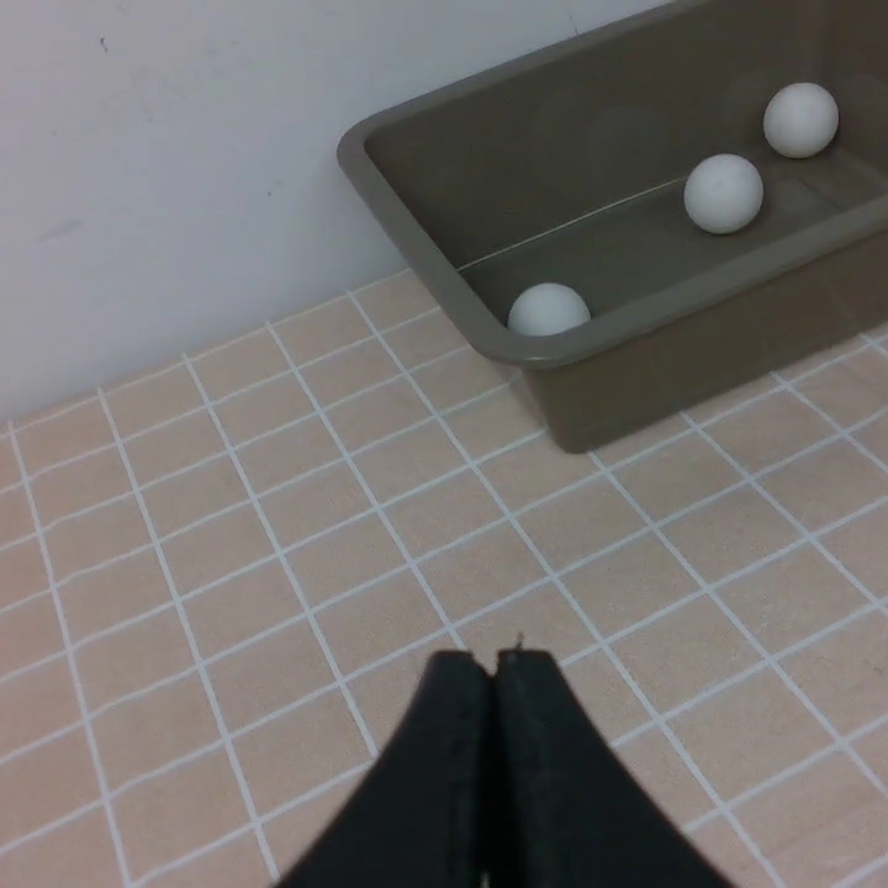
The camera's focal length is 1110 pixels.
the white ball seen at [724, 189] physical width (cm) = 4.0
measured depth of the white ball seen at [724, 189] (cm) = 57.2
